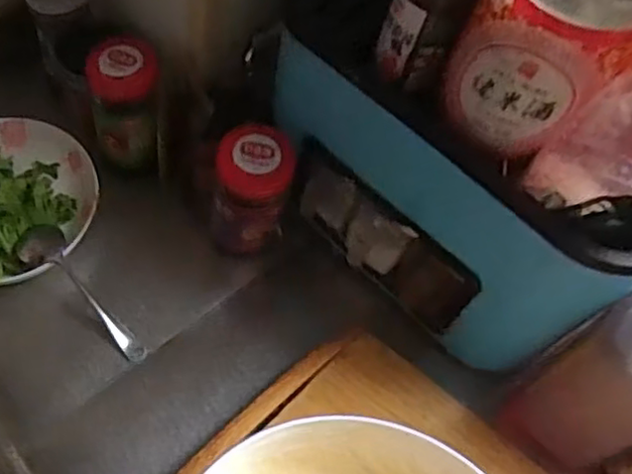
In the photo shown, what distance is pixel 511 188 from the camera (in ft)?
1.532

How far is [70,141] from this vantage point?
62.9cm

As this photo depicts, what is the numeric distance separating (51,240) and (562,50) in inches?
16.40

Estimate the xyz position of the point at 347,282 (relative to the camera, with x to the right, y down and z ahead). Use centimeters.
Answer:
(2.5, 4.4, 61.7)

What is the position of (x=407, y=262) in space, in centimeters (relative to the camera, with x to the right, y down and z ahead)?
(7.0, 2.5, 57.4)

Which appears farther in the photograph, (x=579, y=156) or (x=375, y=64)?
(x=375, y=64)

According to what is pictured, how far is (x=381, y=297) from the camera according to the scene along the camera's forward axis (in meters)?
0.611

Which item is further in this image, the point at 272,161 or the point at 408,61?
the point at 272,161

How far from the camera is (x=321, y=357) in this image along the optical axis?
0.550m

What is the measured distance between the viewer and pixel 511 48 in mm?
443

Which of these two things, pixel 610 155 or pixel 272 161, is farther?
pixel 272 161

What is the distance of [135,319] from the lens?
570 mm

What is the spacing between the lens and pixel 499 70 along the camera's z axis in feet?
1.479

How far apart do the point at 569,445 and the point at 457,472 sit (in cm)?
26.6

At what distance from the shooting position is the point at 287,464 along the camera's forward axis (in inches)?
12.38

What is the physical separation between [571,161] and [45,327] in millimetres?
432

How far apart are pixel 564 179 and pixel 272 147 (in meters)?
0.211

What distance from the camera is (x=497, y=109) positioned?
467 mm

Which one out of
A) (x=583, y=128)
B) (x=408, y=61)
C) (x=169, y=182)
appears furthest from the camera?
(x=169, y=182)

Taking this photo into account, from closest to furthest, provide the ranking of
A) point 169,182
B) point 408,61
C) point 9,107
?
point 408,61
point 169,182
point 9,107

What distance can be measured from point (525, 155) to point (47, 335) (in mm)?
407

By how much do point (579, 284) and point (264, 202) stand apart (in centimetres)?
24.7

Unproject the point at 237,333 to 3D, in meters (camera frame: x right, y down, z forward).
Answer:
(-0.071, 0.088, 0.583)
